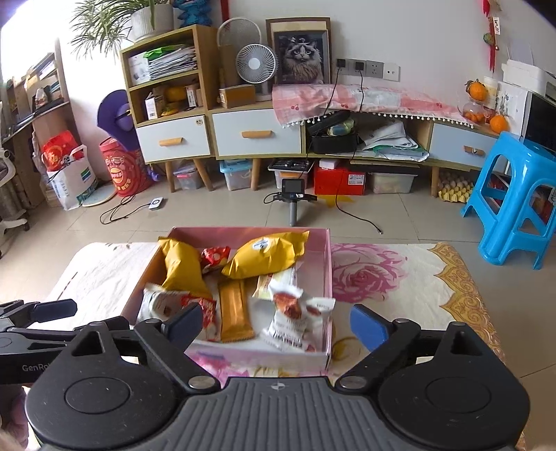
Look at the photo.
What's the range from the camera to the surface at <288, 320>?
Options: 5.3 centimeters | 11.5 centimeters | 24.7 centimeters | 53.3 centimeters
24.7 centimeters
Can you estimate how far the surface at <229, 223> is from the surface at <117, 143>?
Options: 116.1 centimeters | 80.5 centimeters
80.5 centimeters
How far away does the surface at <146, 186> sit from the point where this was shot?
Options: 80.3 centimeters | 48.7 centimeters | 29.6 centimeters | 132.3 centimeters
132.3 centimeters
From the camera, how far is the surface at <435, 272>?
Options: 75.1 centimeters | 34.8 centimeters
34.8 centimeters
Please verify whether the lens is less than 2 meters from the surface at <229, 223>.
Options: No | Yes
Yes
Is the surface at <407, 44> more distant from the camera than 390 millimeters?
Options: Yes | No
Yes
